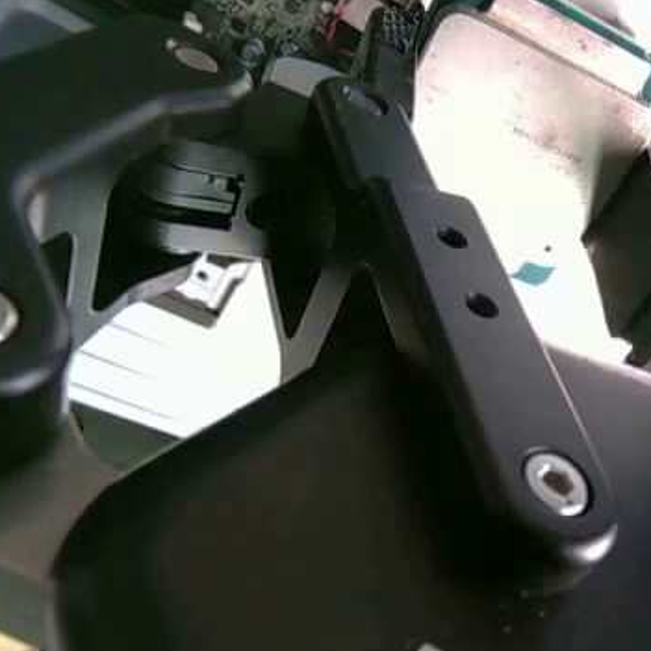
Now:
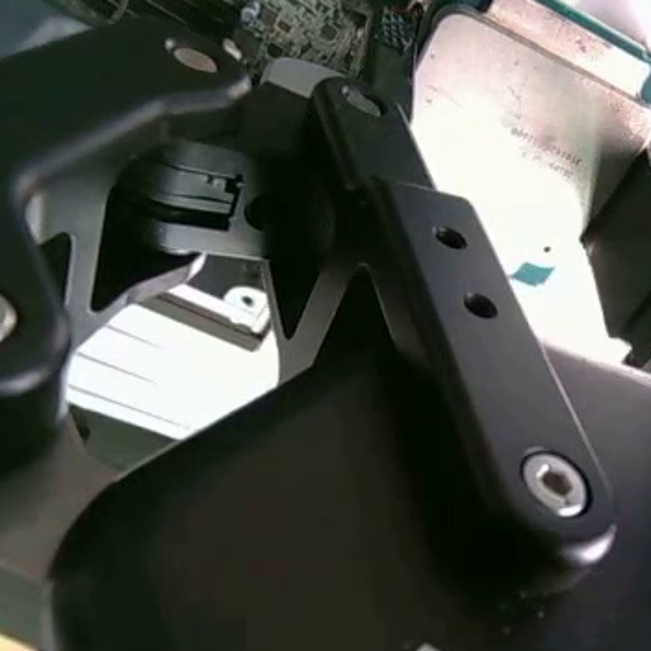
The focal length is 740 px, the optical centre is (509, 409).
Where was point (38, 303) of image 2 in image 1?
on the gripper
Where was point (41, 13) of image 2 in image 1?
out of view
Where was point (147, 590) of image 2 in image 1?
on the gripper
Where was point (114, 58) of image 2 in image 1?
on the gripper
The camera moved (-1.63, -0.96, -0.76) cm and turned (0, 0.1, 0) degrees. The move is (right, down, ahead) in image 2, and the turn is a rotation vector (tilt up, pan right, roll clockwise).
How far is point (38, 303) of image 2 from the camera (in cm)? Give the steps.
In image 1: it moves with the camera, so can't triangulate
Estimated depth: about 6.7 cm
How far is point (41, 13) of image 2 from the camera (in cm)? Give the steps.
In image 1: out of view, so can't triangulate
Estimated depth: about 32.3 cm
